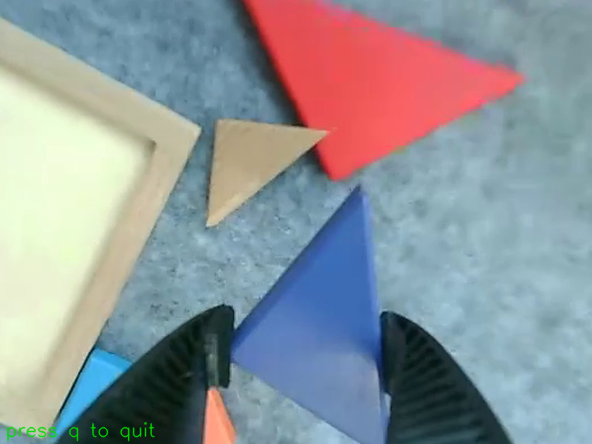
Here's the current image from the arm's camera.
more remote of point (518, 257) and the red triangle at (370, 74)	point (518, 257)
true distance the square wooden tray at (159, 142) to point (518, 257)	12.8 cm
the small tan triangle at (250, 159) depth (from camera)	15.7 cm
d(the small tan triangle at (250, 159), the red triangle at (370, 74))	4.5 cm
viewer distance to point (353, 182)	17.1 cm
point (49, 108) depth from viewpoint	15.4 cm
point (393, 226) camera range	17.5 cm
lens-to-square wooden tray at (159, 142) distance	15.4 cm
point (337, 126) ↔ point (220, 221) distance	4.9 cm
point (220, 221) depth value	16.8 cm
